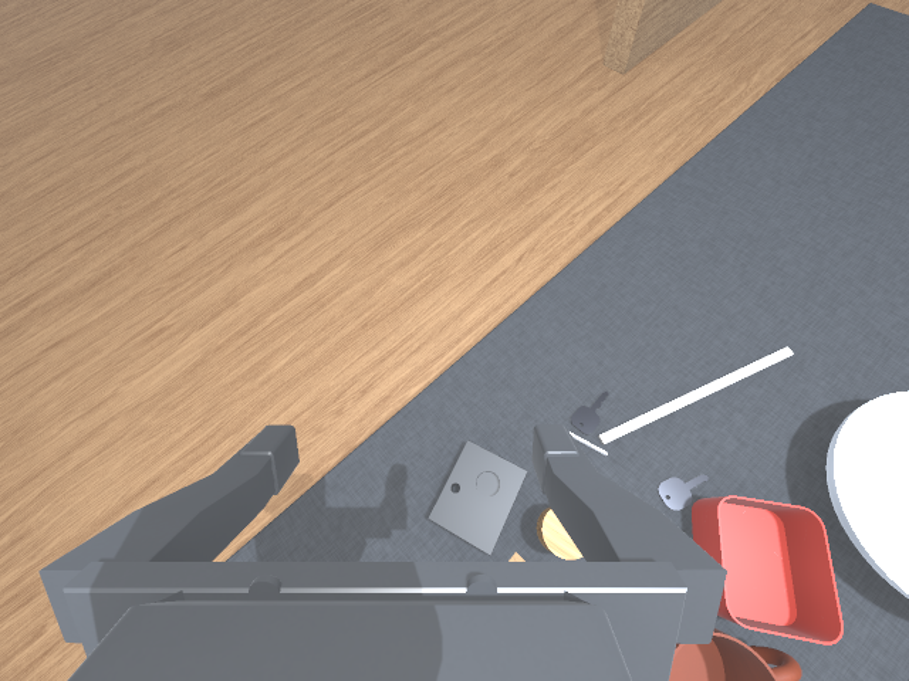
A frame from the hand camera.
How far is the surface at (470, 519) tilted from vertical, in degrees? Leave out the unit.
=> 90
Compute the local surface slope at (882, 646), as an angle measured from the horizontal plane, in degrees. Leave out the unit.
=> 0
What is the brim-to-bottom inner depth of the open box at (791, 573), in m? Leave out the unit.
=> 0.044
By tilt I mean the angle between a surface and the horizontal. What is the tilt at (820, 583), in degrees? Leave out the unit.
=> 90
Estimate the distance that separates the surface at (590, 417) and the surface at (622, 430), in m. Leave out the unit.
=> 0.032
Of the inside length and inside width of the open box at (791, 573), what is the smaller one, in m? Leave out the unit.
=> 0.072
